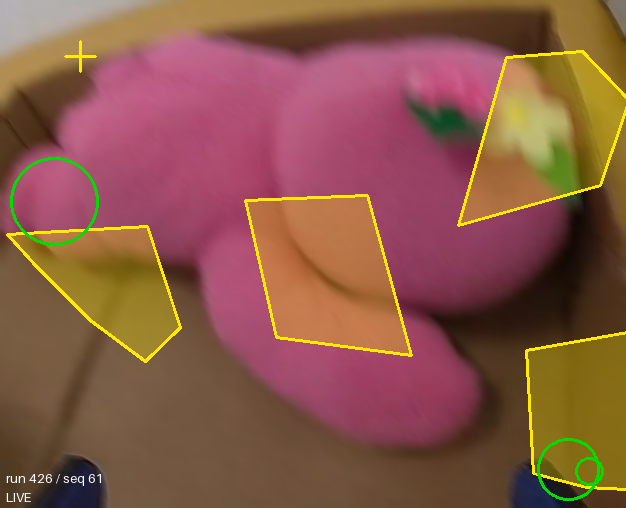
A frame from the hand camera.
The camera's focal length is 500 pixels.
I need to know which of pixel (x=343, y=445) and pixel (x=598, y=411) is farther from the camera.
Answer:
pixel (x=343, y=445)
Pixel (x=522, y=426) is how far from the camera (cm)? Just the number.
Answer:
19.7
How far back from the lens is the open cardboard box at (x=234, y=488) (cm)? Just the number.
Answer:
20.6
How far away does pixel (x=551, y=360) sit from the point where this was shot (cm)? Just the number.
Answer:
21.4
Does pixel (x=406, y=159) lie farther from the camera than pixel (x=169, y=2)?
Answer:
no
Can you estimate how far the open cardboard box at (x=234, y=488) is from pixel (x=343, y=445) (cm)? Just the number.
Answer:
5.4
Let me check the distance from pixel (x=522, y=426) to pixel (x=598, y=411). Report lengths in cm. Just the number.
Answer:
4.4
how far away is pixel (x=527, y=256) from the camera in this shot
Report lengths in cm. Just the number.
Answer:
19.1
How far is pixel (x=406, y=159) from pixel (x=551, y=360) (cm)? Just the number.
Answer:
11.9
